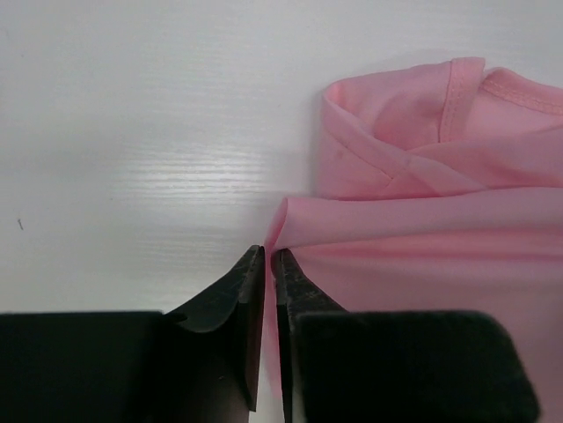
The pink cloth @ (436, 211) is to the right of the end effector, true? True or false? true
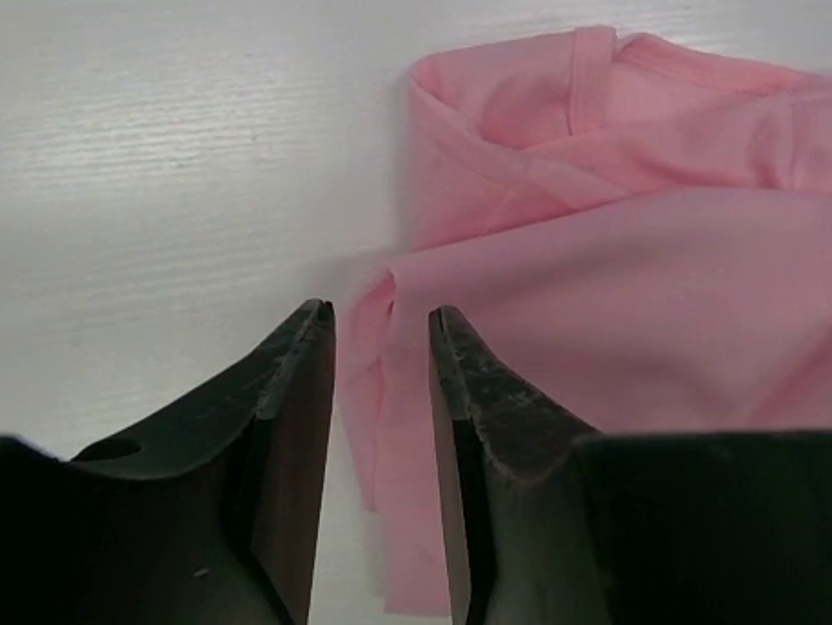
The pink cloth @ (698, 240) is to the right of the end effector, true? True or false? true
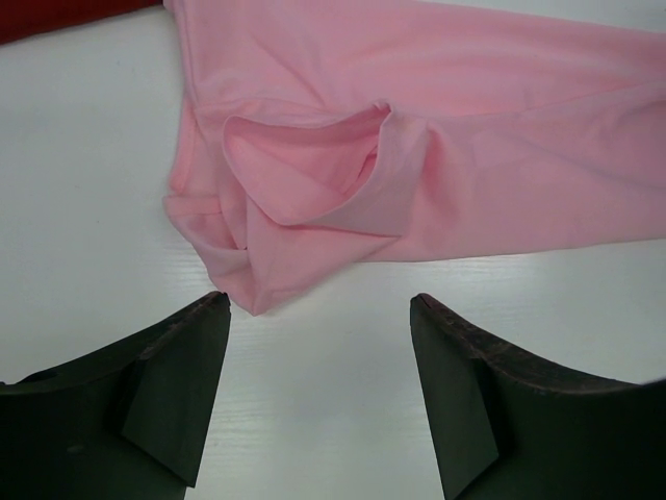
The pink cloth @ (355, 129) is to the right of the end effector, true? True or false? true
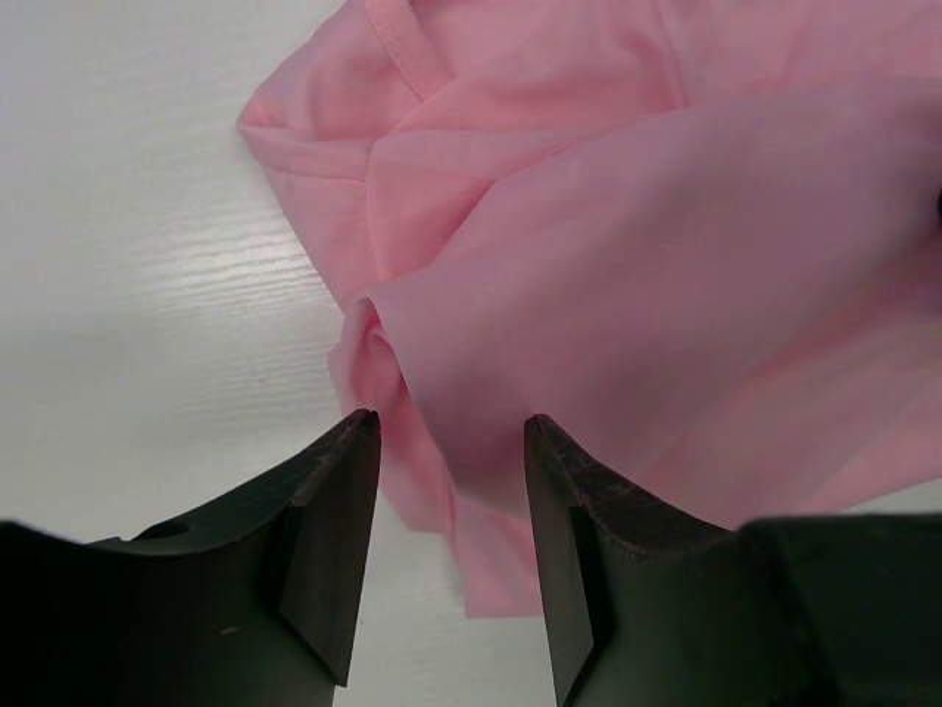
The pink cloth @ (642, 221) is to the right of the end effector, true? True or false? true
